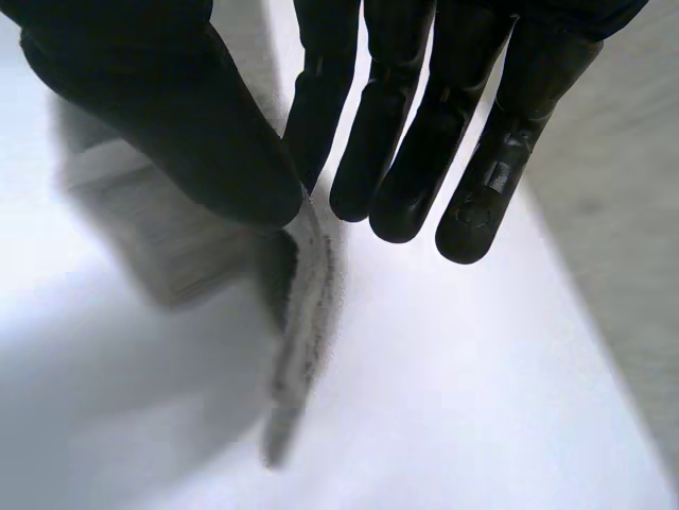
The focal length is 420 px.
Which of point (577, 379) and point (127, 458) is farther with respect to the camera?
point (577, 379)

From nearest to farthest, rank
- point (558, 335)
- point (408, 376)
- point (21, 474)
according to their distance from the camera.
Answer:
point (21, 474) < point (408, 376) < point (558, 335)

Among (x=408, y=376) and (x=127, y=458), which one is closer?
(x=127, y=458)

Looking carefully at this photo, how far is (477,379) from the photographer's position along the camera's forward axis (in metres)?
0.455

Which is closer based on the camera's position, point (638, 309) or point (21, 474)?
point (21, 474)

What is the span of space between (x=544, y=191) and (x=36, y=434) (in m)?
0.684

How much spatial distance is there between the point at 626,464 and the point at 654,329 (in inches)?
7.28

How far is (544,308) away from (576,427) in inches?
6.02

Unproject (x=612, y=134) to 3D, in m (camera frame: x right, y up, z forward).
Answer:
(0.388, 0.164, 0.580)

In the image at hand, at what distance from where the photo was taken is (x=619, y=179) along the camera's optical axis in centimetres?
58.2

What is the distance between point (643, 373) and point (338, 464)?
1.662ft

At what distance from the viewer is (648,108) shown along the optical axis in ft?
1.798

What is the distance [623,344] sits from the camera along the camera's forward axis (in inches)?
23.94

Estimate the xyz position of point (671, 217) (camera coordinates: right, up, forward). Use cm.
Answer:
(44.4, 4.5, 54.8)

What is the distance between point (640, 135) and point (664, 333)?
0.894ft

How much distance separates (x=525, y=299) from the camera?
0.560 meters

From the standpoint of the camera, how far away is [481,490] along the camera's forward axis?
403mm

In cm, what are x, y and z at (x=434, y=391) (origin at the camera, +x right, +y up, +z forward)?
(10.0, -14.1, 42.1)

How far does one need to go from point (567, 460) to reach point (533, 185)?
1.305ft

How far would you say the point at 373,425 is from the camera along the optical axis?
1.228ft

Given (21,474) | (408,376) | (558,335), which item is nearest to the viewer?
(21,474)

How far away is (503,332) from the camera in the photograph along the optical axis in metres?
0.506

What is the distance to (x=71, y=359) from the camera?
0.268 metres
